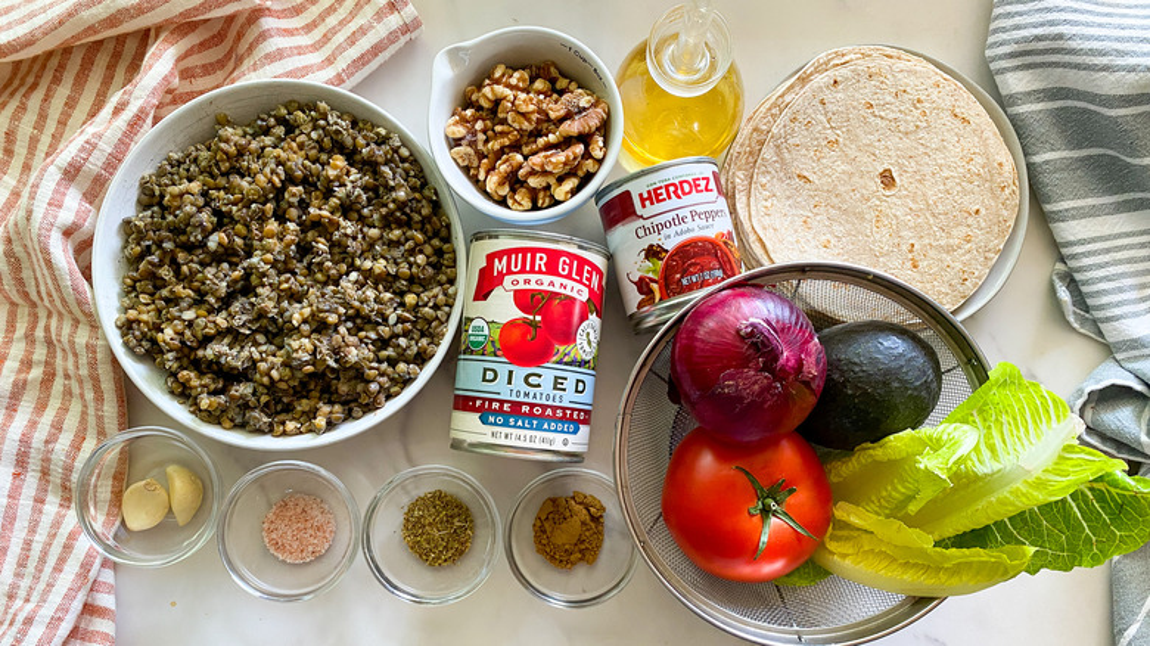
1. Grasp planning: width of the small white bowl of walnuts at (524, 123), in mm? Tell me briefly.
101 mm wide.
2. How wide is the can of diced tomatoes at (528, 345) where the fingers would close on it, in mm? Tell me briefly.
About 68 mm.
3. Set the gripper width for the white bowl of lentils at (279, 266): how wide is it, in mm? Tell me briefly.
Around 190 mm, I'd say.
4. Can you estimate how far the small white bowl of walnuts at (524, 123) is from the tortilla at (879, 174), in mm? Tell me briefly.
Approximately 196 mm.
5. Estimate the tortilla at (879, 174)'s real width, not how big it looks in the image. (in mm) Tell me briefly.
Close to 152 mm.
